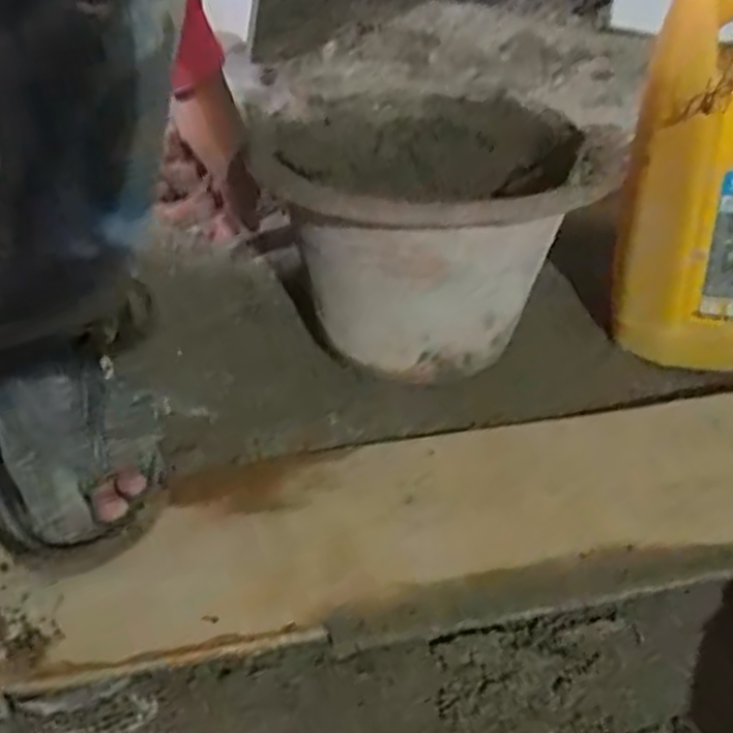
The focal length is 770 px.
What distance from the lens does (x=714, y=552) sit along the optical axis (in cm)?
44.9

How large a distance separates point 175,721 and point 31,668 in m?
0.080

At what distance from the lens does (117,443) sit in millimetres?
488

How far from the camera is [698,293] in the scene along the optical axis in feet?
1.981

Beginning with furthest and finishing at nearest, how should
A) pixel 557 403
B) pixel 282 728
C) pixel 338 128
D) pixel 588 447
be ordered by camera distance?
1. pixel 557 403
2. pixel 338 128
3. pixel 588 447
4. pixel 282 728

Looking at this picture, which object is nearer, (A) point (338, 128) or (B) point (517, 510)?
(B) point (517, 510)

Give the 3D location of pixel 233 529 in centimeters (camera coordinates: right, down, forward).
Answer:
(-8.2, 10.0, 47.4)

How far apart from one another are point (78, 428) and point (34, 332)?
66 millimetres

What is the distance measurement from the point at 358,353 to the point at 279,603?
0.681 ft

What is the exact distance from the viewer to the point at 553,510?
49.4 cm

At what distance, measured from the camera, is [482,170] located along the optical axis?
2.059 feet

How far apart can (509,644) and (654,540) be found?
11.7cm

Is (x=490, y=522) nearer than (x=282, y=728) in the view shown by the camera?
No

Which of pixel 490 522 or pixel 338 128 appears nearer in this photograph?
pixel 490 522

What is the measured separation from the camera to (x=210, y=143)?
25.45 inches

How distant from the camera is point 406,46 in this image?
1.276 meters

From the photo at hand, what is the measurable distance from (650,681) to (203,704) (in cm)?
24.3

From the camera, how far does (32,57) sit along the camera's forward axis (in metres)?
0.364

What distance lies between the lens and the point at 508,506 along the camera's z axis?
494 millimetres

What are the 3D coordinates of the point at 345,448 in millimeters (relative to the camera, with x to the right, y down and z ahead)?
(-15, 57, 538)

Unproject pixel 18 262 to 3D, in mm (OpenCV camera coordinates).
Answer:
(-208, -62, 459)

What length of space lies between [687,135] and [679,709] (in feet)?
1.215

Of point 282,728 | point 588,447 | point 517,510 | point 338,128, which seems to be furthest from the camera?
point 338,128
